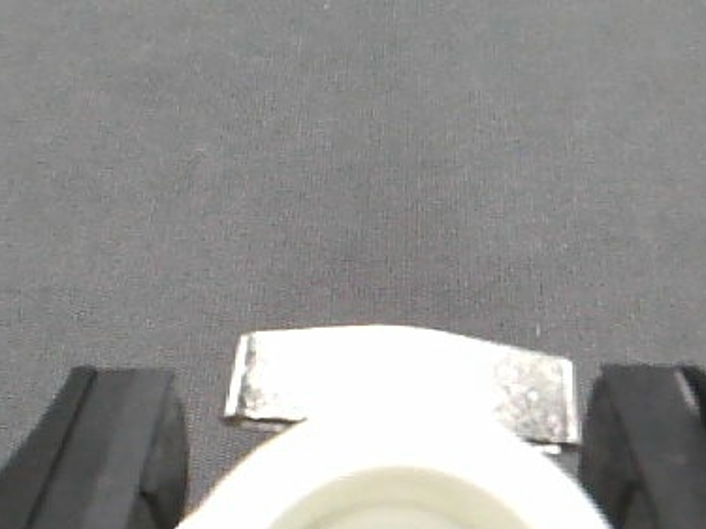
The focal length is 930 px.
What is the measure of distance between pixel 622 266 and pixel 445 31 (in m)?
0.19

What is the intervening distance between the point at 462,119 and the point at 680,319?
158mm

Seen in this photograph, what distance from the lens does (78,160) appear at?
48.2cm

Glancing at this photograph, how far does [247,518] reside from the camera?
9.1 cm

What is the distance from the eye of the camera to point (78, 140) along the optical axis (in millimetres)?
490

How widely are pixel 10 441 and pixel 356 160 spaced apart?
21.2 cm

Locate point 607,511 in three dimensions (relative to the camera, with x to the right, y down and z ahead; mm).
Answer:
(26, 26, 99)

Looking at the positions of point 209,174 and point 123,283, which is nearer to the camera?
point 123,283

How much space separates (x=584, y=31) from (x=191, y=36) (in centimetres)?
23.7

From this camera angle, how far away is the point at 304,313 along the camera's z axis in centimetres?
43.6

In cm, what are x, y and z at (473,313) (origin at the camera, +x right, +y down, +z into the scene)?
(5.7, 2.3, 43.9)

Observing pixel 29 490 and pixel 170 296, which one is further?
pixel 170 296

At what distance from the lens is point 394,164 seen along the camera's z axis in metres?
0.49

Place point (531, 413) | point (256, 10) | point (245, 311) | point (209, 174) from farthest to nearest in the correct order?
point (256, 10), point (209, 174), point (245, 311), point (531, 413)

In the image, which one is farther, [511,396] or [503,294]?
[503,294]

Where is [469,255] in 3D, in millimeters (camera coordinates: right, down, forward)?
(58, -5, 459)

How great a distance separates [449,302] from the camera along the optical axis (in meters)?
0.44

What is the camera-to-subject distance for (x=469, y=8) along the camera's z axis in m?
0.56

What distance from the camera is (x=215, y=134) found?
0.50 metres

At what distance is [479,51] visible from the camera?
543 mm

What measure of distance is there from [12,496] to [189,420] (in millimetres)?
310

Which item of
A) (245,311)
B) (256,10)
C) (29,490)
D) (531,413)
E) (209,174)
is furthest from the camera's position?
(256,10)

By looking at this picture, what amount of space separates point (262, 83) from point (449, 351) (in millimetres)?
412
